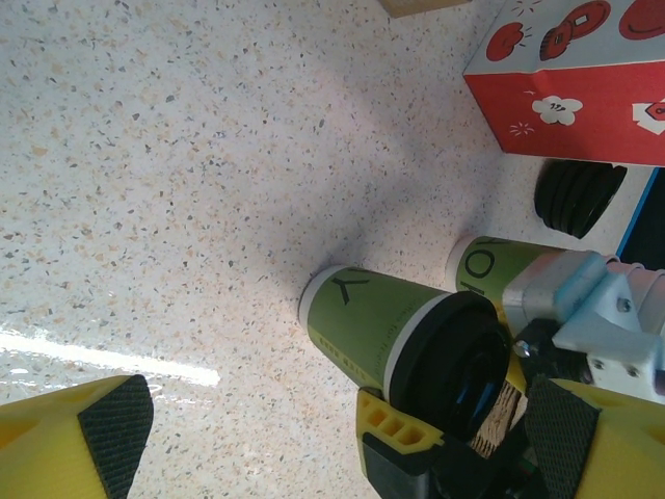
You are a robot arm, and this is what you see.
Depth to the takeout coffee near 379,327, please. Reply in plain English.
Answer:
Approximately 218 millimeters.
Depth to pixel 242,53, please. Reply in plain English.
Answer:
Approximately 215 millimeters.
Depth to pixel 491,53, please. Reply in plain English.
Answer:
Approximately 323 millimeters.
Depth to pixel 31,220, please. Reply in plain English.
Answer:
Approximately 177 millimeters.
Depth to pixel 661,154, please. Reply in plain English.
Answer:
Approximately 303 millimeters.
